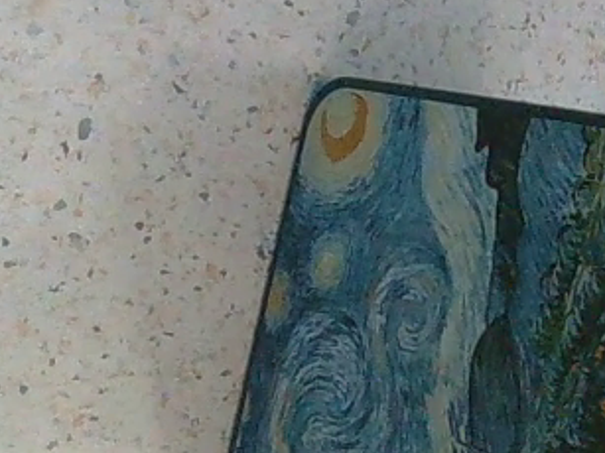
Q1. Which of the two, the spot at pixel x=481, y=28 or the spot at pixel x=519, y=127, is further from the camera?
A1. The spot at pixel x=481, y=28.

Q2. Looking at this photo, would you say the spot at pixel x=537, y=225 is nearer to the camera than the spot at pixel x=509, y=93? Answer yes or no.
A2. Yes.

Q3. Give me the direct distance from the spot at pixel x=284, y=8 to the spot at pixel x=127, y=418.
A3. ~123 millimeters.

Q4. Work out how far the spot at pixel x=79, y=349 is from the camera's viewpoint.
A4. ~205 millimeters.

